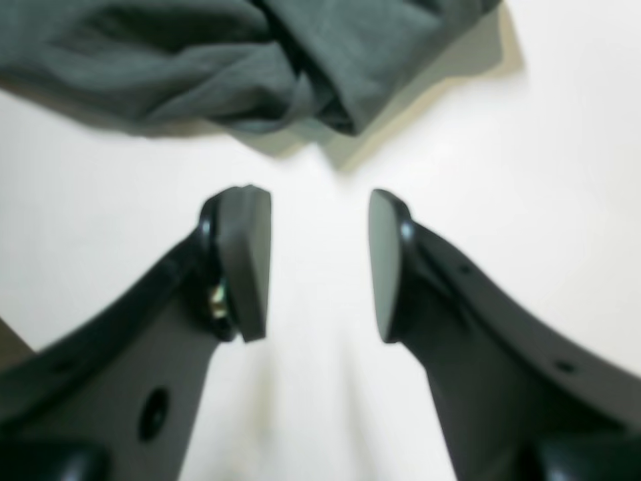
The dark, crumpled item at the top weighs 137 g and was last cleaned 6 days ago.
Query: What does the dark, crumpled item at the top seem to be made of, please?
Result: Fabric
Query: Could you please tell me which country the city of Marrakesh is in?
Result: Morocco
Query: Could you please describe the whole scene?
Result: A crumpled piece of dark grey-green cloth lies on a plain white surface, running off the top of the view. Two dark gripper fingers reach in from the bottom, spread apart with nothing between them. A small brown area shows past the edge of the white surface at the lower left.
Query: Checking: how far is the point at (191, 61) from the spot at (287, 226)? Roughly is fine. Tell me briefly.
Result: Approximately 0.09 meters.
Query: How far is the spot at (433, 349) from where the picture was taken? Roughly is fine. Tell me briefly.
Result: Depth: 0.08 meters.
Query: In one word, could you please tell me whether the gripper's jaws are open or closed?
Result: Open
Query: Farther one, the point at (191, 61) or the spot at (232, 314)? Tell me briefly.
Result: The point at (191, 61) is further away.
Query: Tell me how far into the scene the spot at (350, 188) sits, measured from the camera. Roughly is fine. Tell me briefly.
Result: Looks like 0.19 meters.
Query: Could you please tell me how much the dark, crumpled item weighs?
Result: 137 g
